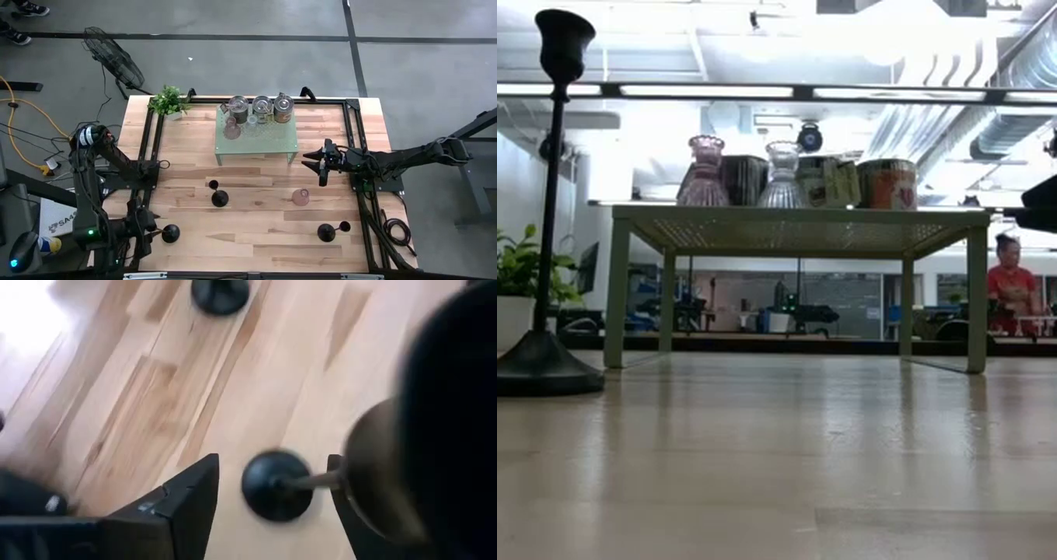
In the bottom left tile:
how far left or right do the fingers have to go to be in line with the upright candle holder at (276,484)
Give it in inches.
0.6 inches right
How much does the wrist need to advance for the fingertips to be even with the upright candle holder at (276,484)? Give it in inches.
4.5 inches
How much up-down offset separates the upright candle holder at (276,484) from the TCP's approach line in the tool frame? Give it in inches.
3.4 inches down
